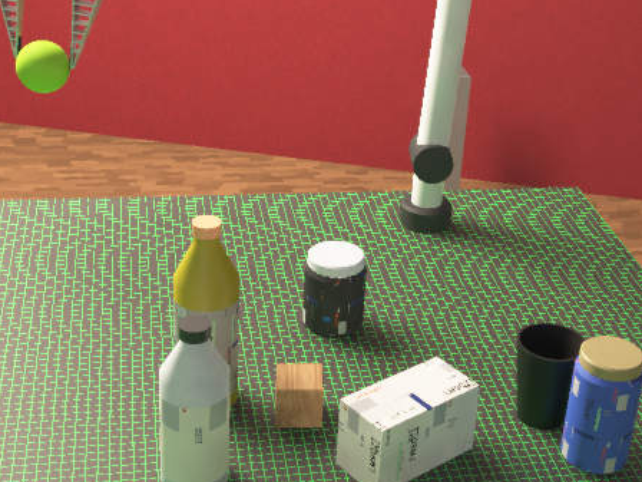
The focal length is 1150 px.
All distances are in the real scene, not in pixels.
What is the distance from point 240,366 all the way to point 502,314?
350 millimetres

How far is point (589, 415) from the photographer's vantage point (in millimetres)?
1153

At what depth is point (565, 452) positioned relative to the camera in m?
1.197

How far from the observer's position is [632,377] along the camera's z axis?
113.1 centimetres

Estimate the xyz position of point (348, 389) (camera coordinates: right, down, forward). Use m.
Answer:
(0.032, 0.167, 1.304)

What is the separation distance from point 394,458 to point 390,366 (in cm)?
22.2

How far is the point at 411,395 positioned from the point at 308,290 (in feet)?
0.858

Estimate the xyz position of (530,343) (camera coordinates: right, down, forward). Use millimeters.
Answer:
(232, 113, 1263)

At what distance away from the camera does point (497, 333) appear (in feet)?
4.661

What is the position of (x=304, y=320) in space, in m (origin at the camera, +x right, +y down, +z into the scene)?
(-0.020, 0.096, 1.406)

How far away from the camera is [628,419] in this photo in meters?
1.154

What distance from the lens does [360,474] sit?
115.7cm

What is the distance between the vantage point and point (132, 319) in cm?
141.7

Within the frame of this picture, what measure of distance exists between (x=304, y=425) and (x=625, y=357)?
345 mm

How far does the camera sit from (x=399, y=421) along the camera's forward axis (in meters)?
1.121

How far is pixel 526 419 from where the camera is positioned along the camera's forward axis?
125.3 centimetres
